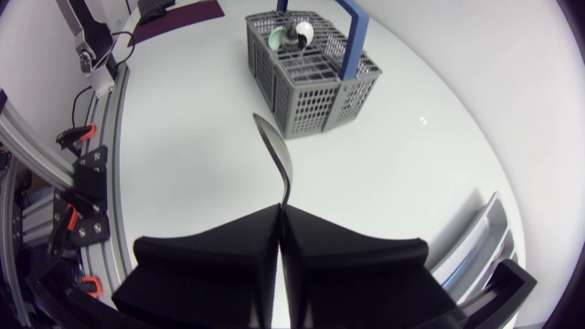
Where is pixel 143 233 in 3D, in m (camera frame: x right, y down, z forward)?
(-0.206, 0.117, 0.238)

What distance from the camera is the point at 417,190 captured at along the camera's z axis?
307 mm

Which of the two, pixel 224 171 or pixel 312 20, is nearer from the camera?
pixel 224 171

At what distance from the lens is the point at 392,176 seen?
31.6cm

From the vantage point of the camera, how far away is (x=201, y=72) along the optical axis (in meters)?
0.40

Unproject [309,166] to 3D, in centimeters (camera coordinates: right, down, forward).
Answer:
(3.8, 1.9, 31.3)

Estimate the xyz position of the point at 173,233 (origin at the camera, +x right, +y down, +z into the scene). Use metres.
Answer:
(-0.155, 0.111, 0.245)

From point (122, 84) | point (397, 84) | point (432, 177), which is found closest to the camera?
point (432, 177)

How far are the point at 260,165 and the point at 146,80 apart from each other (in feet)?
1.16

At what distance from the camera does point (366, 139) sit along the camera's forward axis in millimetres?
349

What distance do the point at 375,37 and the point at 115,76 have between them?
0.76 meters

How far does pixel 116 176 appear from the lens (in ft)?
0.86

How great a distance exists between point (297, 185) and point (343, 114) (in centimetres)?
13.3

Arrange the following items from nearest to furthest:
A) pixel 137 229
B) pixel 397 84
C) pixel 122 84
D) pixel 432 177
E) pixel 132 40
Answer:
pixel 137 229 < pixel 432 177 < pixel 122 84 < pixel 397 84 < pixel 132 40

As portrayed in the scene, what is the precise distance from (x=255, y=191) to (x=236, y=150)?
74mm

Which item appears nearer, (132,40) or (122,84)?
(122,84)

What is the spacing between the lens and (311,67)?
24.8cm

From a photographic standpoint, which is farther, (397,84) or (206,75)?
(397,84)

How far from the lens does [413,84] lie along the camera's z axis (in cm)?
45.7

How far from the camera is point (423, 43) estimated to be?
522 mm

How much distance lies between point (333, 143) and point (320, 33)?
19.6 centimetres

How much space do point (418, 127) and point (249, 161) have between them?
1.162ft

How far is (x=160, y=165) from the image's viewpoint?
11.49 inches
